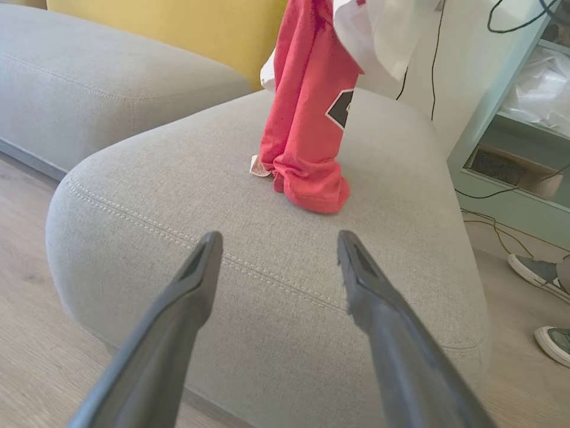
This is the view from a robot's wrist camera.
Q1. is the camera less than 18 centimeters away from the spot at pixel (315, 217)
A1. no

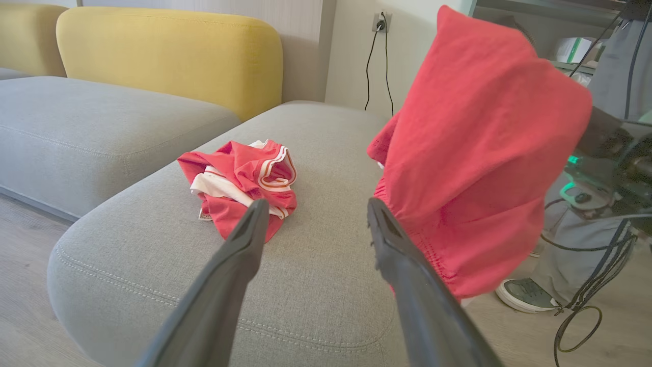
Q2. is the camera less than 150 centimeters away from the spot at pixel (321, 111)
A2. yes

